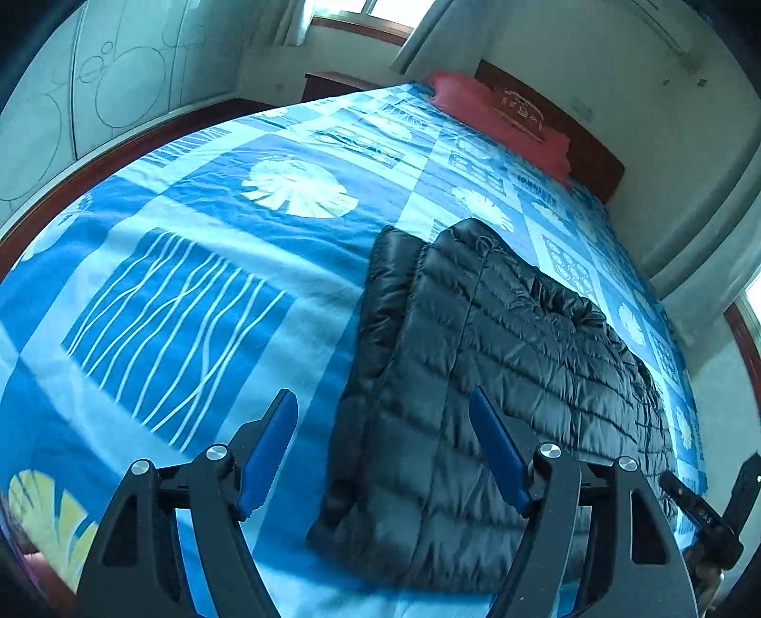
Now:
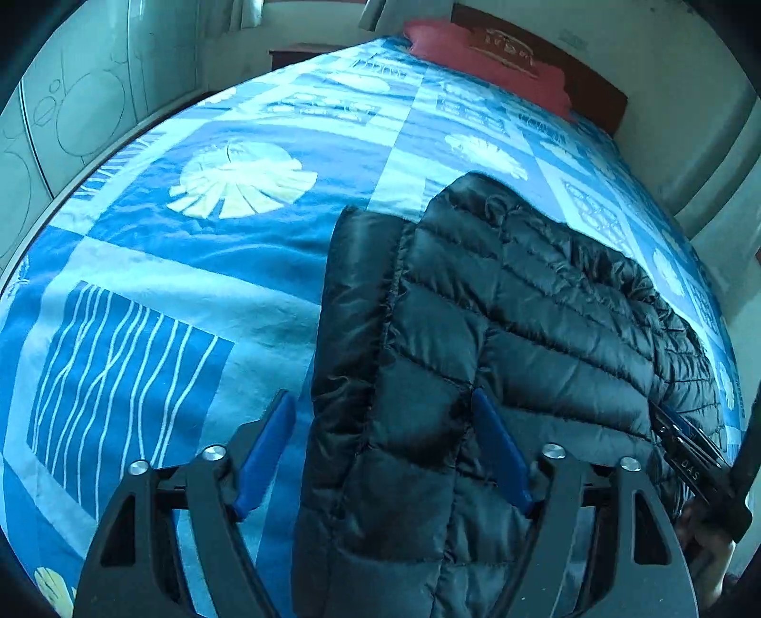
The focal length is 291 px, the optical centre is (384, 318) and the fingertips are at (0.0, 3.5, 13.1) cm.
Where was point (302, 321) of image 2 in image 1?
[346, 293]
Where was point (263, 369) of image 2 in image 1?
[315, 317]
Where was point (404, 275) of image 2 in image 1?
[423, 273]
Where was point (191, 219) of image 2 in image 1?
[263, 208]
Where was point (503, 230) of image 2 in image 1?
[486, 260]
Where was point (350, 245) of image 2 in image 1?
[388, 248]
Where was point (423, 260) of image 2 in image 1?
[432, 267]
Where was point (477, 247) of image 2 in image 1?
[467, 266]
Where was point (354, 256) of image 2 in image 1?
[391, 255]
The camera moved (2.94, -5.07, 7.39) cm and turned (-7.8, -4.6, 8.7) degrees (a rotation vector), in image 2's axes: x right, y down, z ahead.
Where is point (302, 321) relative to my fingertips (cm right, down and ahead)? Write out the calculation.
In image 1: (346, 293)
Lens distortion: small
With the camera's turn undone = (346, 293) rotated by (7.8, 4.6, -8.7) degrees = (363, 257)
Disparity in y = 257 − 321 = -64 px
Pixels from centre = 257 − 318 = -61 px
Depth = (focal length × move down − pixels from centre × move ahead) ÷ disparity = (291 × (-5.07) − (-61) × 7.39) ÷ (-64) = (-1475.37 − (-450.79)) ÷ (-64) = -1024.58 ÷ (-64) = 16.0 cm
Right of the camera ≈ -4.7 cm
Down from the camera ≈ 0.2 cm
Offset = (right, down, depth) − fingertips = (-4.7, 0.2, 16.0) − (0.0, 3.5, 13.1) = (-4.7, -3.3, 2.9) cm
Is that point where the fingertips would close? no
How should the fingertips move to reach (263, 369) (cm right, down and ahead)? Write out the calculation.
In image 1: (315, 317)
Lens distortion: small
With the camera's turn undone = (315, 317) rotated by (7.8, 4.6, -8.7) degrees = (336, 286)
Disparity in y = 286 − 369 = -83 px
Pixels from centre = 286 − 318 = -32 px
Depth = (focal length × move down − pixels from centre × move ahead) ÷ disparity = (291 × (-5.07) − (-32) × 7.39) ÷ (-83) = (-1475.37 − (-236.48)) ÷ (-83) = -1238.89 ÷ (-83) = 14.9 cm
Right of the camera ≈ -6.7 cm
Down from the camera ≈ 2.8 cm
Offset = (right, down, depth) − fingertips = (-6.7, 2.8, 14.9) − (0.0, 3.5, 13.1) = (-6.7, -0.7, 1.8) cm
Is that point where the fingertips would close? no
